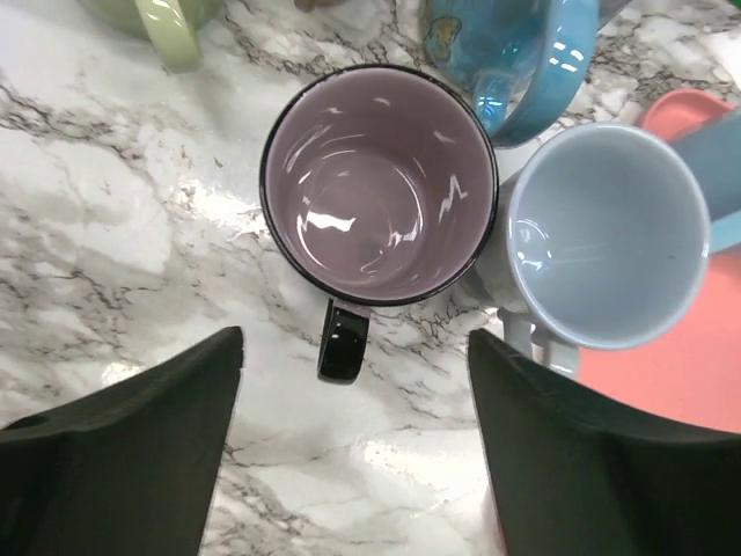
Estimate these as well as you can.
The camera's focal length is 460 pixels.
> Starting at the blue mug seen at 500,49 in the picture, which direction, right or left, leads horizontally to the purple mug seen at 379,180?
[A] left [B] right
A
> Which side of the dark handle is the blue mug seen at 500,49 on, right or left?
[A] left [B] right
B
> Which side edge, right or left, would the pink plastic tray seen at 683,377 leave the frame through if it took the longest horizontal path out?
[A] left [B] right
A
